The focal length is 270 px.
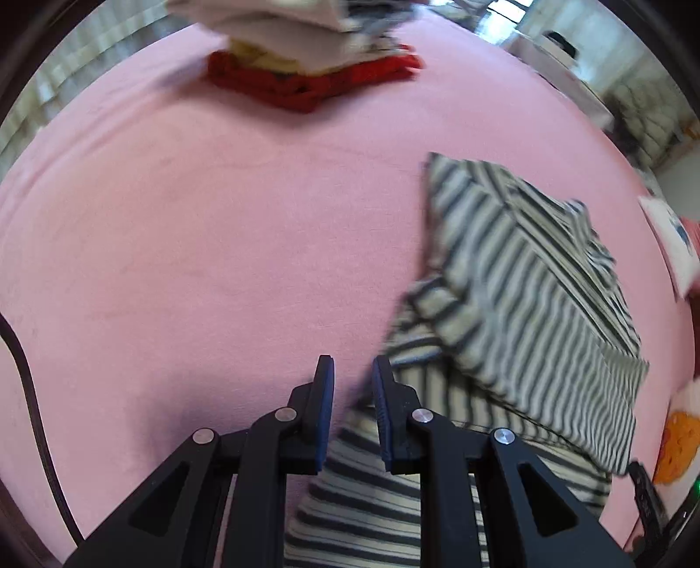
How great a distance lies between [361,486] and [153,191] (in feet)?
0.864

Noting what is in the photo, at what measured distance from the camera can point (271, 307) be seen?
0.161m

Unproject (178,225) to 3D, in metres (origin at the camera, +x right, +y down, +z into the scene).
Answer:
(-0.122, -0.051, 0.161)

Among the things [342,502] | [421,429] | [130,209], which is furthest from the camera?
[130,209]

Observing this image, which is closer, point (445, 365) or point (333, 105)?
point (445, 365)

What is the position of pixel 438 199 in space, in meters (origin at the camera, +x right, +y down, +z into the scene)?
(0.076, -0.081, 0.206)

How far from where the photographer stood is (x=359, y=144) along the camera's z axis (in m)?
0.218

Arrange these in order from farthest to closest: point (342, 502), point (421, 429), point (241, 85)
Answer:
point (241, 85) > point (342, 502) > point (421, 429)

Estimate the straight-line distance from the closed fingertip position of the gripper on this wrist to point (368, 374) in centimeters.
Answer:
3.6

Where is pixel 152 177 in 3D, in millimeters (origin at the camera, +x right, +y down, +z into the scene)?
(-167, -101, 169)

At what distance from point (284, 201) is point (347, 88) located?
160 millimetres

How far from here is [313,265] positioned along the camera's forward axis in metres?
0.174

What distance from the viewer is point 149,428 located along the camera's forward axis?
122 mm

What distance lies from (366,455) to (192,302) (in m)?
0.143

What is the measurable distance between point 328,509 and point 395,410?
0.353ft

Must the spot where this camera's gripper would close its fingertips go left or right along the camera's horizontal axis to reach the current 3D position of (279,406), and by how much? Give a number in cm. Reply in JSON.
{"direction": "left", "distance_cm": 4.0}

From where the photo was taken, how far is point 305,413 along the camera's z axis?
0.080 m

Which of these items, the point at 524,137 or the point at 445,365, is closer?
the point at 445,365

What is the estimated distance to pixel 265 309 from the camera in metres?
0.160

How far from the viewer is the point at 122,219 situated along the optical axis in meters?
0.151

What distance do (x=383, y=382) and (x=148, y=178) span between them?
23.9 cm

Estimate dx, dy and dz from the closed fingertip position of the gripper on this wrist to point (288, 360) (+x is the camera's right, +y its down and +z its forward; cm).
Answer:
(-3.5, 0.4, 2.4)

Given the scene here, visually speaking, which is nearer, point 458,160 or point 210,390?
point 210,390

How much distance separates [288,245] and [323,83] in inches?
6.50

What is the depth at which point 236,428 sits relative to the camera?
136 millimetres

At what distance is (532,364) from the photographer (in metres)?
0.179

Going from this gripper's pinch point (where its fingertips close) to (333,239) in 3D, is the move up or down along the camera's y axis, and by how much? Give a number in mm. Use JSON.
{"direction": "up", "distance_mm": 74}
